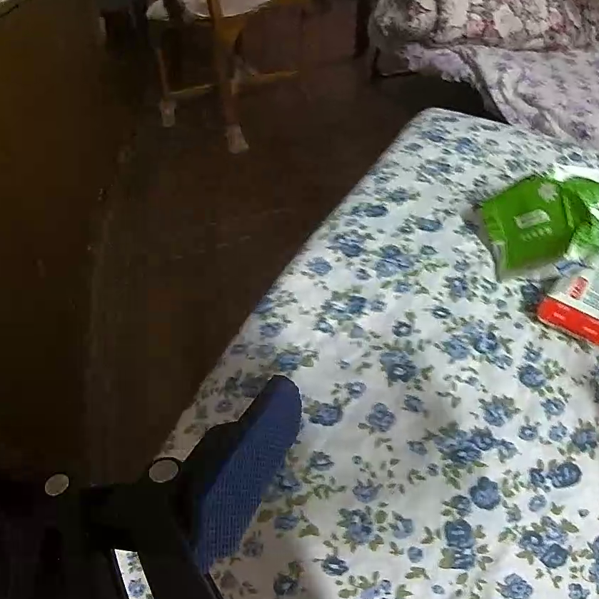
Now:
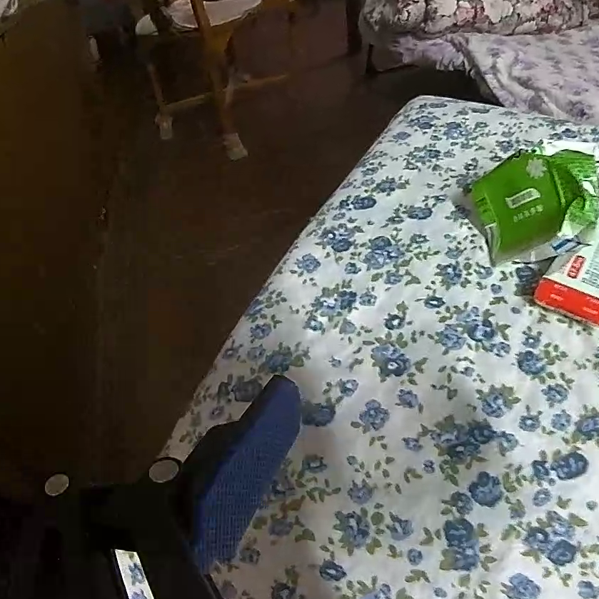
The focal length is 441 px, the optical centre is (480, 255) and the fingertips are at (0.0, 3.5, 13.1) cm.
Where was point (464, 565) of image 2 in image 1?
[462, 564]
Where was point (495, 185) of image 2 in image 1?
[506, 205]
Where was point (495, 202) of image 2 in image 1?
[505, 221]
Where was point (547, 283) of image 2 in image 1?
[551, 301]
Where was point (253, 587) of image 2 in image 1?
[255, 578]
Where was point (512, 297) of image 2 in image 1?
[516, 313]
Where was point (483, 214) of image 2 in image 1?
[492, 231]
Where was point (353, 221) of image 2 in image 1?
[365, 228]
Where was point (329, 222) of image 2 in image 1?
[341, 227]
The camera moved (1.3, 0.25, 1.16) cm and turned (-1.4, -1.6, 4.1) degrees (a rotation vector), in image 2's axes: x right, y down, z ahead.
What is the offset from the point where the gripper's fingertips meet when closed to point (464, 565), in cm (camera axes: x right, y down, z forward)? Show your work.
Match in image 1: (462, 564)
Lens distortion: too large to triangulate
Depth by eye ~ 15.3 cm
Right of the camera ~ -0.7 cm
Down from the camera ~ 13.2 cm
Offset = (right, down, depth) - fingertips = (-0.7, 13.2, 15.3) - (0.0, 3.5, 13.1) = (-0.7, 9.7, 2.2) cm
Between the fingers? no
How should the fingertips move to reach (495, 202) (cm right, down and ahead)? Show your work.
Match in image 1: (505, 221)
Lens distortion: small
Without the rotation = (505, 221) rotated by (1.4, 1.6, -4.1) degrees = (515, 208)
Disparity in x = 515 - 495 = 20 px
Pixels from centre = 515 - 480 = 35 px
Depth = (focal length * move right - pixels from centre * move ahead) / disparity = (441 * 1.3 - 35 * 1.16) / 20 = (573.3 - 40.6) / 20 = 532.7 / 20 = 26.6 cm
Right of the camera = (x - centre x) * depth / focal length = (495 - 480) * 26.6 / 441 = 0.9 cm
Down from the camera = (y - centre y) * depth / focal length = (202 - 255) * 26.6 / 441 = -3.2 cm
Offset = (right, down, depth) - fingertips = (0.9, -3.2, 26.6) - (0.0, 3.5, 13.1) = (0.9, -6.7, 13.5) cm
Between the fingers? no
